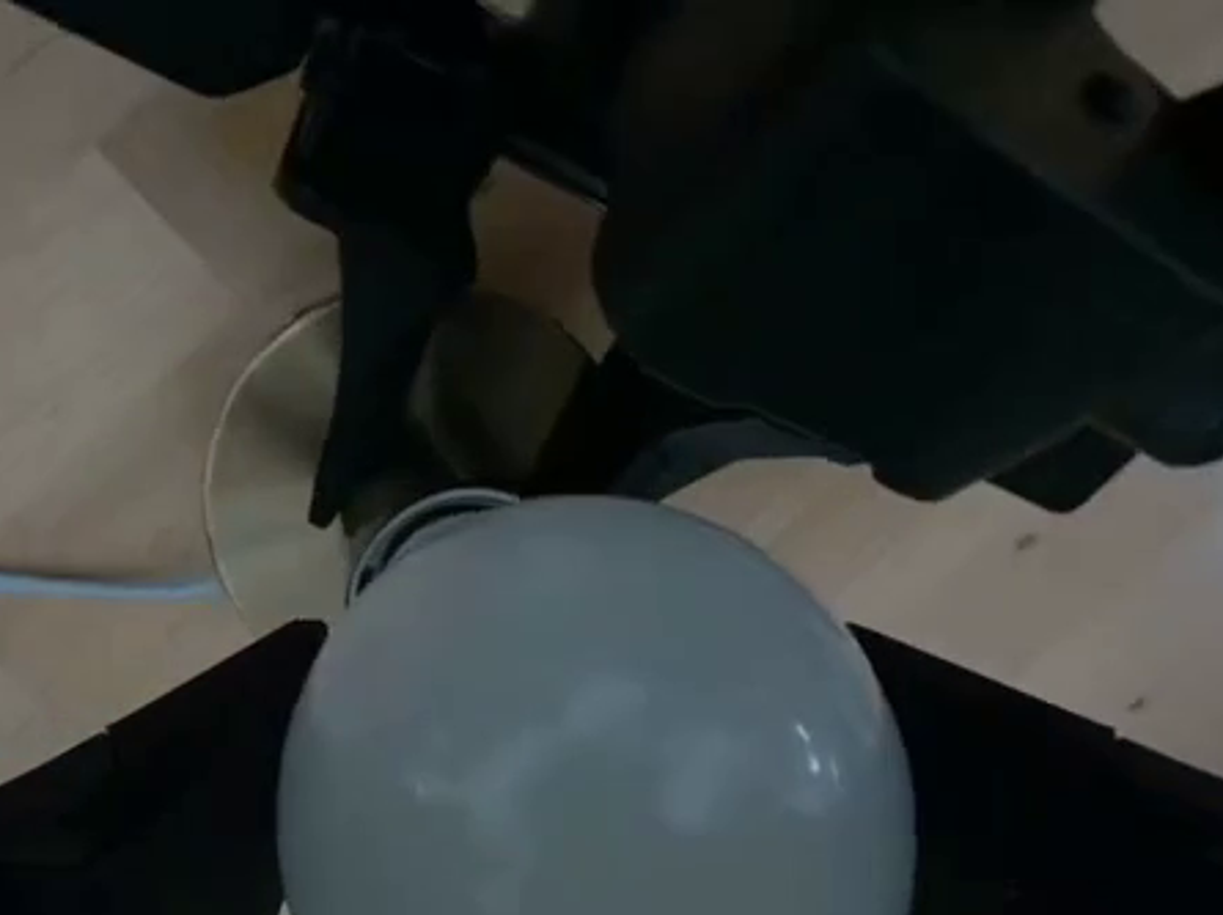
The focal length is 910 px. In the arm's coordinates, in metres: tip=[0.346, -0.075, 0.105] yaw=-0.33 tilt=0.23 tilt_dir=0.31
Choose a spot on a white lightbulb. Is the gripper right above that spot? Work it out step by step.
White lightbulb: pixel (600, 743)
Where the gripper would land: (566, 653)
Offset right in the image ≈ -0.008 m, ignoring height (the point only appears right of the landing spot because of the viewpoint)
Offset up in the image ≈ 0.007 m, ignoring height (the point only appears below the landing spot because of the viewpoint)
Image right, in the arm's axes = (cos(yaw), sin(yaw)) = (cos(-0.33), sin(-0.33)) = (0.946, -0.324)
Image up, in the arm's axes = (-sin(yaw), cos(yaw)) = (0.324, 0.946)
Move = offset right × image right + offset up × image up = -0.008 × (0.946, -0.324) + 0.007 × (0.324, 0.946) = (-0.005, 0.009) m
Goal = tip + move = (0.346, -0.075) + (-0.005, 0.009) = (0.341, -0.066) m
Length of the move = √((-0.005)² + 0.009²) = 0.010 m
Lined up (within 0.02 m)? 0.010 < 0.02, so yes
